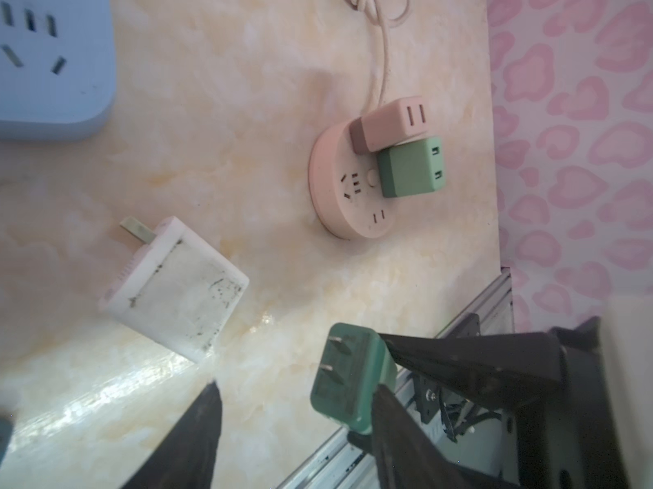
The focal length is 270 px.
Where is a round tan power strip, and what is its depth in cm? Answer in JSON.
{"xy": [354, 209], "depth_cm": 22.8}
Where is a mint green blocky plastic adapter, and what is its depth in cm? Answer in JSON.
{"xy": [357, 365], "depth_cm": 11.4}
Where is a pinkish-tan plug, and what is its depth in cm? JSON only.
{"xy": [395, 121], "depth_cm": 19.0}
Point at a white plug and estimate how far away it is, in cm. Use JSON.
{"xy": [175, 292], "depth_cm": 13.9}
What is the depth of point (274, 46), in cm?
21.0
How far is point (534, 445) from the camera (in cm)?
10.5
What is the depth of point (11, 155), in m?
0.124
